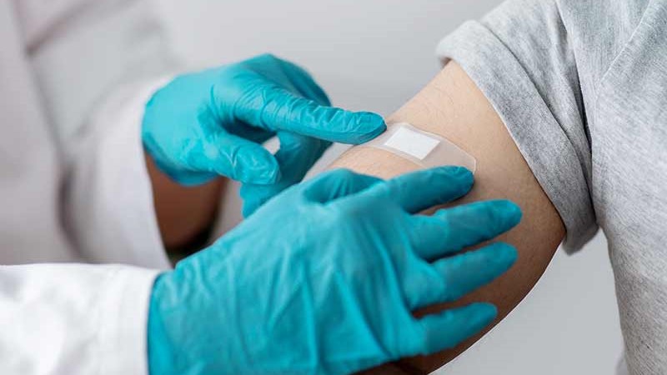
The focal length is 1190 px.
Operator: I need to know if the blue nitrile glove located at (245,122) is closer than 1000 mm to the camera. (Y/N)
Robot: Y
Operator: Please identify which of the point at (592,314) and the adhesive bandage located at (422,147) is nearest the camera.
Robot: Between the point at (592,314) and the adhesive bandage located at (422,147), the lens is nearest to the adhesive bandage located at (422,147).
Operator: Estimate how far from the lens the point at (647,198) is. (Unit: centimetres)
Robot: The camera is separated from the point at (647,198) by 64.3 cm.
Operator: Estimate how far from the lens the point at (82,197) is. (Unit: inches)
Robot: From where the picture was taken, the point at (82,197) is about 36.5 in away.
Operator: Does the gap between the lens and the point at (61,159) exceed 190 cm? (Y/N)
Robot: N
